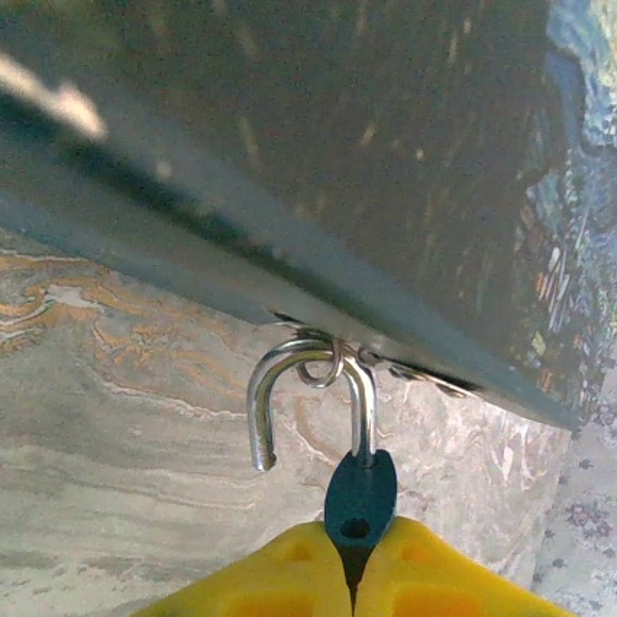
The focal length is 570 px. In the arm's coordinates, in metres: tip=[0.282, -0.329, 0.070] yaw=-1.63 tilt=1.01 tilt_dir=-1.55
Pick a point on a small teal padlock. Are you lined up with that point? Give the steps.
Small teal padlock: at (361, 494)
Where the gripper would land if lowered vertically: (132, 464)
Error right in the picture ≈ 0.002 m
Error up in the picture ≈ 0.011 m (measured parallel to the ground, though from here the point appears below the landing spot)
Picture right, in the arm's axes = (cos(yaw), sin(yaw)) = (cos(-1.63), sin(-1.63)) = (-0.059, -0.998)
Picture up, in the arm's axes = (-sin(yaw), cos(yaw)) = (0.998, -0.059)
Move = error right × picture right + error up × picture up = 0.002 × (-0.059, -0.998) + 0.011 × (0.998, -0.059) = (0.011, -0.003) m
New position = tip + move = (0.282, -0.329) + (0.011, -0.003) = (0.293, -0.332) m
Length of the move = √(0.011² + (-0.003)²) = 0.011 m
Lined up (within 0.02 m)? 0.011 < 0.02, so yes
